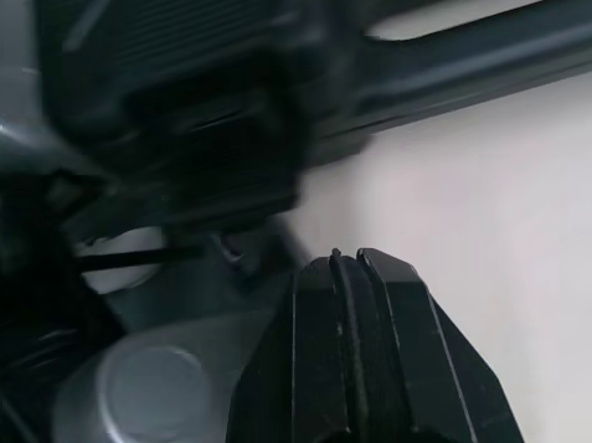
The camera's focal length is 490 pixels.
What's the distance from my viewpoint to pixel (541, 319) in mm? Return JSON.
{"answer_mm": 126}
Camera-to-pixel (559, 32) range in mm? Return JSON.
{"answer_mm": 99}
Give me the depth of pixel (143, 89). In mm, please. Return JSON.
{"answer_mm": 88}
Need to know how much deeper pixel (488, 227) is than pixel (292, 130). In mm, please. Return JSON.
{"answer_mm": 36}
